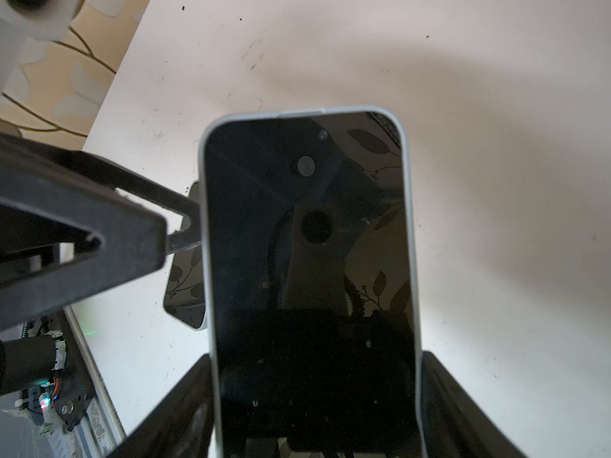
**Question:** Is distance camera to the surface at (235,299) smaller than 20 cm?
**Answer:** yes

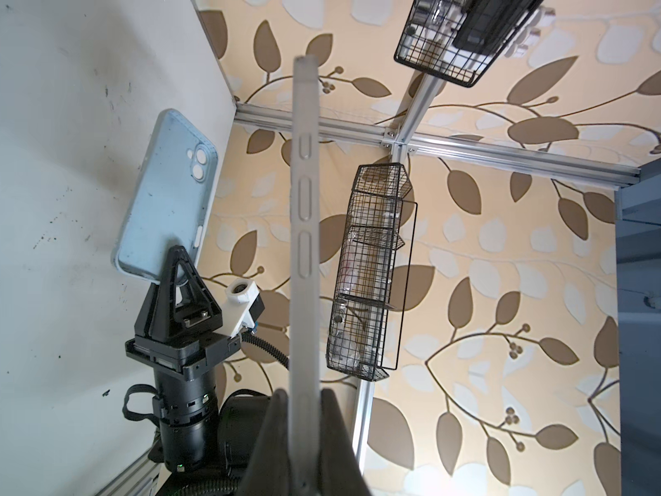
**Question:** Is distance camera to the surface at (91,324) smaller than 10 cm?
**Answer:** no

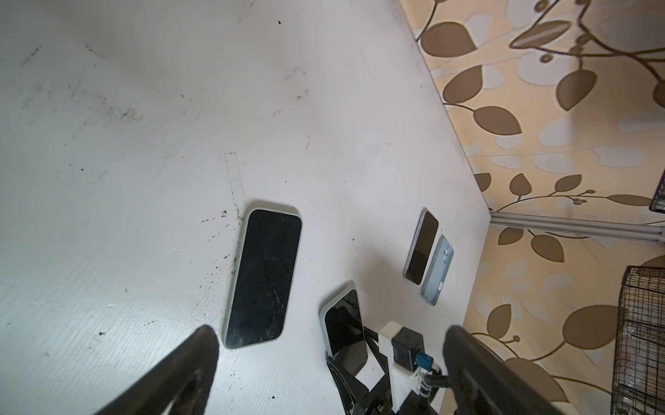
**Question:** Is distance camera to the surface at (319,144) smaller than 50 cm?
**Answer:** yes

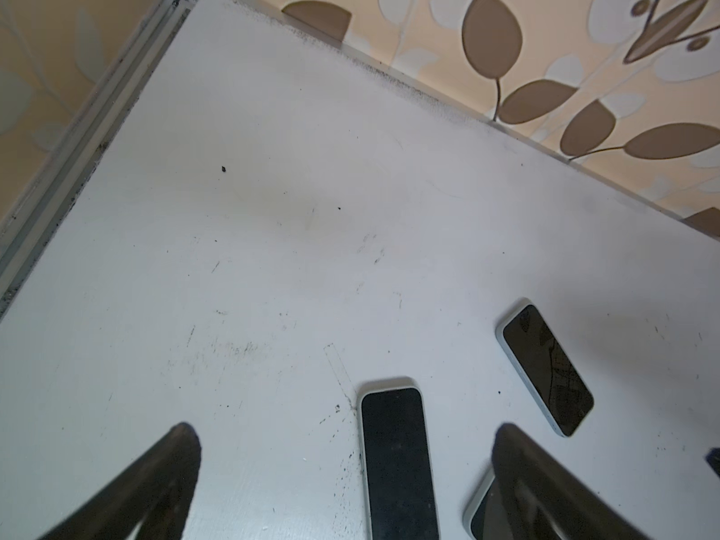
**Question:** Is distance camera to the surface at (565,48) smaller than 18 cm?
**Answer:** no

